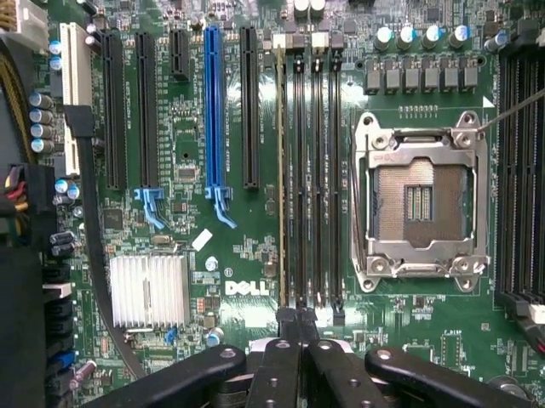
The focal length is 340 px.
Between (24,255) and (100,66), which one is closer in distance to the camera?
(24,255)

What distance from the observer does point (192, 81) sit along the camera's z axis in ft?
0.650

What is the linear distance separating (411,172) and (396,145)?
0.017 m

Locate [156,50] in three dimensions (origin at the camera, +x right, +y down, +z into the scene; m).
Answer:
(-0.069, -0.094, 0.199)

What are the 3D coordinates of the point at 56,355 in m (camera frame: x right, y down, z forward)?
(-0.132, 0.091, 0.203)

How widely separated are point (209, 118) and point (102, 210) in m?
0.089

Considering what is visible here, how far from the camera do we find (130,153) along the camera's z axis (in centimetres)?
20.3

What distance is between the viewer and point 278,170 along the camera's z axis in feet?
0.637

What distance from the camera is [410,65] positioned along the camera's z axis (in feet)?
0.617

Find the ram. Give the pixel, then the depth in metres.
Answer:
(281,170), 0.193 metres

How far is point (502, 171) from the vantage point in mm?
186

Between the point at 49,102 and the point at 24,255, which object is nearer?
the point at 24,255

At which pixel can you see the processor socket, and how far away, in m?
(421,200), 0.189 m

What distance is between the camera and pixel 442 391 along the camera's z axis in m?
0.084

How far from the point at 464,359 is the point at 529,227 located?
84 millimetres

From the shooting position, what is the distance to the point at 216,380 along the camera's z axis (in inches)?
3.61

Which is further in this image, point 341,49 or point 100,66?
point 100,66

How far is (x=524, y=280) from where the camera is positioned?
0.187 metres

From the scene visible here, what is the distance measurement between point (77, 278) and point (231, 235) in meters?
0.103
